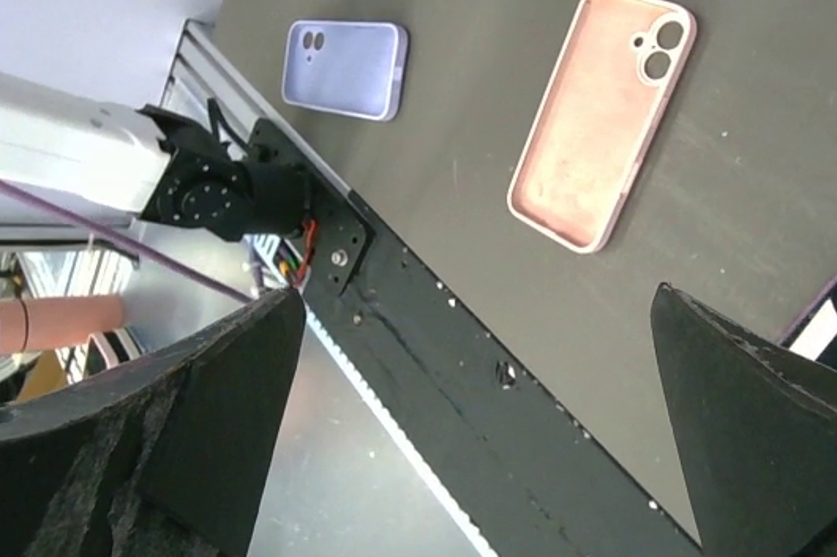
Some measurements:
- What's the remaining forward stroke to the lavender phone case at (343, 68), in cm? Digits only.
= 35.3
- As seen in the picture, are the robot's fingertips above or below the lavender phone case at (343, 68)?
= below
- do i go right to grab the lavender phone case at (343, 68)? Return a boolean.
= false
